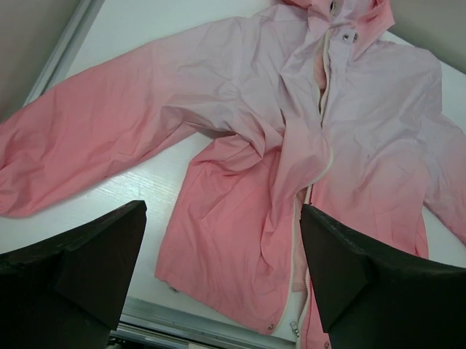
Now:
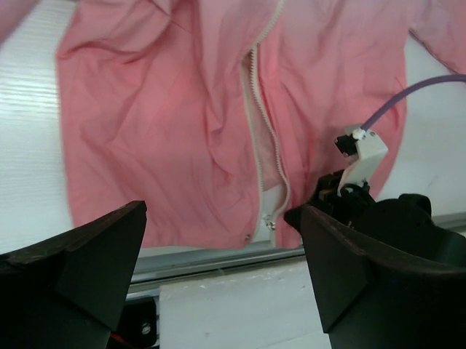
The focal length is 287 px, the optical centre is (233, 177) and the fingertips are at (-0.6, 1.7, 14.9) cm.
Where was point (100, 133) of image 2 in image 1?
[197, 212]
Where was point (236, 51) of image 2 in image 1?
[294, 186]
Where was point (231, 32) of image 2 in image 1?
[295, 174]
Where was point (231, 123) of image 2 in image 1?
[280, 232]
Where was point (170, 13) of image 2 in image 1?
[262, 156]
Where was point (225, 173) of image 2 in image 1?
[267, 265]
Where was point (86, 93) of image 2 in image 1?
[199, 186]
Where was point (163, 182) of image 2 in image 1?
[223, 258]
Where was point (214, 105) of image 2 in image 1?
[272, 215]
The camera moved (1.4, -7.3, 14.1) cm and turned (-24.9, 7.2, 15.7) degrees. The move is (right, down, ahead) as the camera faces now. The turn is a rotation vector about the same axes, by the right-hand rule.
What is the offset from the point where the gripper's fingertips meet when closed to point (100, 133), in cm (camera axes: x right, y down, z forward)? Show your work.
Match in image 1: (197, 212)
Lens distortion: small
Corrected for the turn = (197, 212) rotated by (24.9, -7.2, -15.7) degrees = (151, 99)
Shift in x = 151 - 100 = 51 px
Pixels from centre = 151 - 233 = -82 px
Depth = (focal length * move right - pixels from centre * move ahead) / shift = (287 * 1.4 - (-82) * 14.1) / 51 = (401.8 - (-1156.2)) / 51 = 1558 / 51 = 30.5 cm
Right of the camera = (x - centre x) * depth / focal length = (100 - 233) * 30.5 / 287 = -14.1 cm
Down from the camera = (y - centre y) * depth / focal length = (133 - 177) * 30.5 / 287 = -4.7 cm
From the fingertips = (right, down, depth) - fingertips = (-14.1, -4.7, 30.5) - (-0.6, 1.7, 14.9) = (-13.5, -6.4, 15.6) cm
If I closed now, would that point be between the fingertips? no
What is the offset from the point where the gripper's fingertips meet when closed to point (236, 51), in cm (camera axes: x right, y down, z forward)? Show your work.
Match in image 1: (294, 186)
Lens distortion: small
Corrected for the turn = (294, 186) rotated by (24.9, -7.2, -15.7) degrees = (243, 43)
Shift in y = 43 - 51 = -8 px, too small to triangulate
Depth by eye ≈ 31.0 cm
Right of the camera = (x - centre x) * depth / focal length = (236 - 233) * 31.0 / 287 = 0.3 cm
Down from the camera = (y - centre y) * depth / focal length = (51 - 177) * 31.0 / 287 = -13.6 cm
From the fingertips = (right, down, depth) - fingertips = (0.3, -13.6, 31.0) - (-0.6, 1.7, 14.9) = (0.9, -15.3, 16.1) cm
If I closed now, would that point be between the fingertips? no
